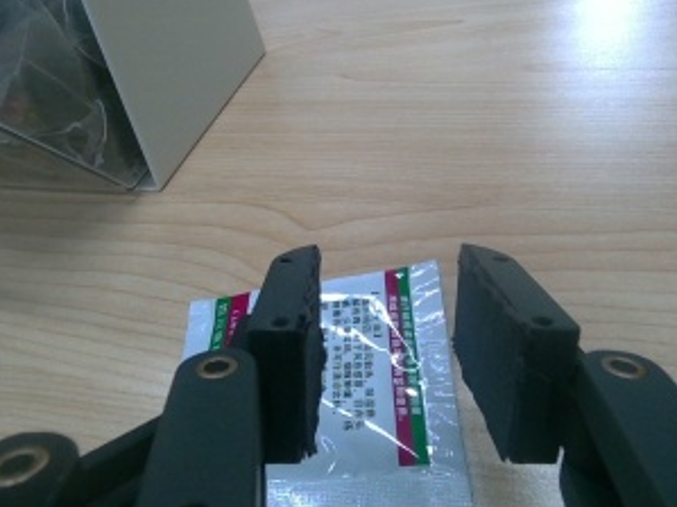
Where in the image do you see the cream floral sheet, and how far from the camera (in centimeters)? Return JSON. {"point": null, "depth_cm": null}
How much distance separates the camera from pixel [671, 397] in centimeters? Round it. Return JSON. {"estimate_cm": 6}
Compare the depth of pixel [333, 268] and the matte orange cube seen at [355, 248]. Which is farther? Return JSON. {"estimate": null}
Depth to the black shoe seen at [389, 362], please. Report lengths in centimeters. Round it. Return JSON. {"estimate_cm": null}
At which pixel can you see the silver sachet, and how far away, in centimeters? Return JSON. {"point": [367, 404], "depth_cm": 13}
